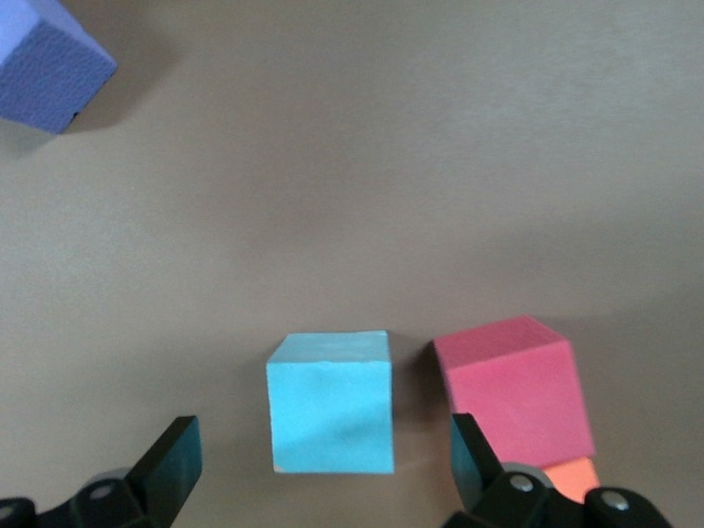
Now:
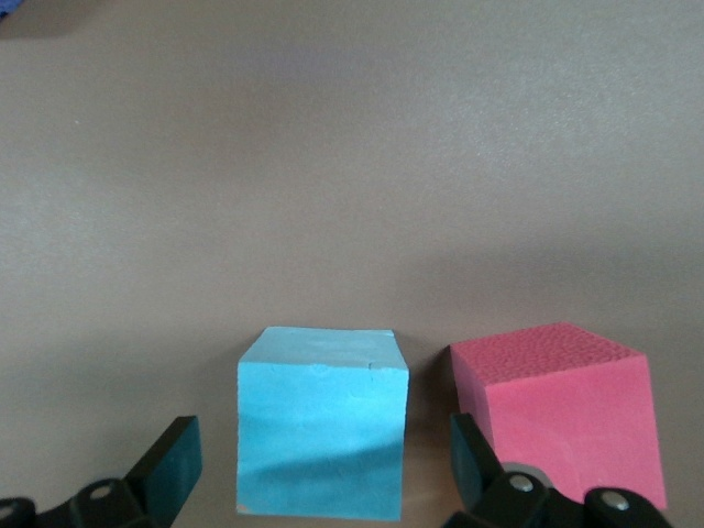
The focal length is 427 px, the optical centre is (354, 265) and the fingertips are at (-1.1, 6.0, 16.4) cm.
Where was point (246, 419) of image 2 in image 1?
[275, 405]
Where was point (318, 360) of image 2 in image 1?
[324, 358]
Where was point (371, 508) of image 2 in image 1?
[370, 464]
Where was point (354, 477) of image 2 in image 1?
[356, 443]
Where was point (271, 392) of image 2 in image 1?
[291, 384]
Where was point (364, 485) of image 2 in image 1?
[364, 448]
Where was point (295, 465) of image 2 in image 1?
[312, 436]
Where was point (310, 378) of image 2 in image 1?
[318, 372]
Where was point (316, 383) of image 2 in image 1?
[323, 375]
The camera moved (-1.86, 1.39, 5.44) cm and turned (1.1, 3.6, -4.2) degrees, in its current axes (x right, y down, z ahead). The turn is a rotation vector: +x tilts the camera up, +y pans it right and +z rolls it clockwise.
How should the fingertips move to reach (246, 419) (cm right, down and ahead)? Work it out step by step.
Match in image 1: (275, 405)
Lens distortion: small, but there's too little parallax to triangulate reliably
Depth ≈ 15.3 cm
Right of the camera = (x − centre x) × depth / focal length = (246 − 354) × 15.3 / 427 = -3.9 cm
Down from the camera = (y − centre y) × depth / focal length = (419 − 265) × 15.3 / 427 = 5.5 cm
From the fingertips = (right, down, depth) − fingertips = (-3.9, 5.5, 15.3) − (-1.1, 6.0, 16.4) = (-2.8, -0.5, -1.1) cm
Is that point where the fingertips would close? maybe
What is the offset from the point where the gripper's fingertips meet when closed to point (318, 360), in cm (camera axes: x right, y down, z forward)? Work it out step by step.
Match in image 1: (324, 358)
Lens distortion: small
Without the rotation = (324, 358) rotated by (-1.1, -3.6, 4.2) degrees = (290, 364)
Parallax in x = 290 − 318 = -28 px
Pixels from centre = 290 − 354 = -64 px
Depth = (focal length × move right − pixels from centre × move ahead) / parallax = (427 × (-1.86) − (-64) × 5.44) / (-28) = (-794.22 − (-348.16)) / (-28) = -446.06 / (-28) = 15.9 cm
Right of the camera = (x − centre x) × depth / focal length = (318 − 354) × 15.9 / 427 = -1.3 cm
Down from the camera = (y − centre y) × depth / focal length = (360 − 265) × 15.9 / 427 = 3.5 cm
From the fingertips = (right, down, depth) − fingertips = (-1.3, 3.5, 15.9) − (-1.1, 6.0, 16.4) = (-0.2, -2.5, -0.5) cm
Is that point where the fingertips would close? no
